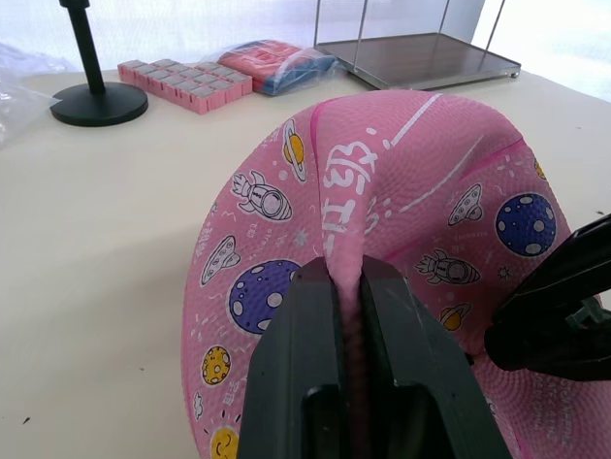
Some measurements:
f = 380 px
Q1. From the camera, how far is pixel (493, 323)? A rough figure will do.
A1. 6 in

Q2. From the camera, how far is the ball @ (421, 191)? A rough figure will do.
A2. 5 in

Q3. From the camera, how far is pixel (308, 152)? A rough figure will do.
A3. 4 in

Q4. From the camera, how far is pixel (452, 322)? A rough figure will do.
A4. 6 in

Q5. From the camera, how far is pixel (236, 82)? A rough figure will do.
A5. 19 in

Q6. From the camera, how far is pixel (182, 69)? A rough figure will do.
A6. 20 in

